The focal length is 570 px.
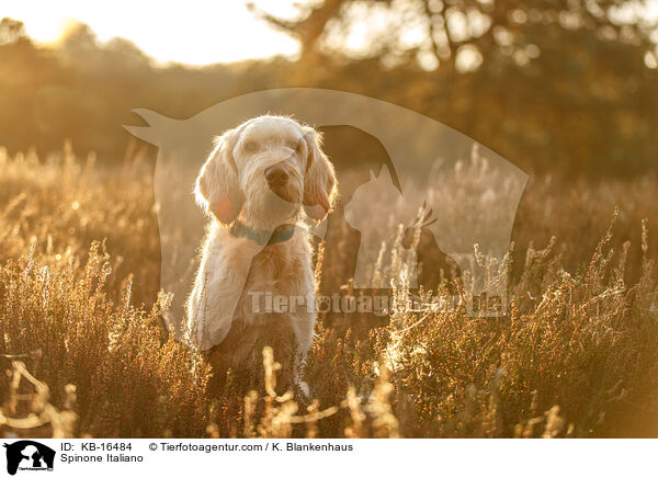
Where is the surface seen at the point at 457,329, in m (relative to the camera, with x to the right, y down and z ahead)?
(0.61, 0.43, 2.72)

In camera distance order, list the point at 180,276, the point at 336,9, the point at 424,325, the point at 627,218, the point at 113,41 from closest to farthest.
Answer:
1. the point at 424,325
2. the point at 180,276
3. the point at 627,218
4. the point at 336,9
5. the point at 113,41

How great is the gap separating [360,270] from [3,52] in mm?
10109

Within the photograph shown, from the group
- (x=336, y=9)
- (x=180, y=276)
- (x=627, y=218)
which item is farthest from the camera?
(x=336, y=9)

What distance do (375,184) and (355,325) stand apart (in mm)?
4393

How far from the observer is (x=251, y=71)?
1266 cm

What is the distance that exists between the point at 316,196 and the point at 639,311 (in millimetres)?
1909

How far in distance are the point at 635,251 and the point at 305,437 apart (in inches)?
156

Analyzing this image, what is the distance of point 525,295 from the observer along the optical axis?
3469 millimetres

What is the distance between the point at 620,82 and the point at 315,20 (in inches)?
225

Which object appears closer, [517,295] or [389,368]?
[389,368]

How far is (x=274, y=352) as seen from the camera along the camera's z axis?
2957mm

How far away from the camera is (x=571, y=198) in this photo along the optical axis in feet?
21.3

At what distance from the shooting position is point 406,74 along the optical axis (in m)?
10.5

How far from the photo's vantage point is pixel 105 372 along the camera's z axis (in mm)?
2268

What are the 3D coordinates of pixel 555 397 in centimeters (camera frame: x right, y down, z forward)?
(98, 68, 247)

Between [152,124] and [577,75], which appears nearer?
[152,124]

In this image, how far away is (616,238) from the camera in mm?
5277

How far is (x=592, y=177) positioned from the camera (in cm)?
1209

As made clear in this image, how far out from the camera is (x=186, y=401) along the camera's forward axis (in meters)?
2.39

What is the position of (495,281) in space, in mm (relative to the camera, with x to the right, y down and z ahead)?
(823, 209, 2838)

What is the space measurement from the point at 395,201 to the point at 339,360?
4.07 metres

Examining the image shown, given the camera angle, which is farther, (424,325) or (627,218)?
(627,218)
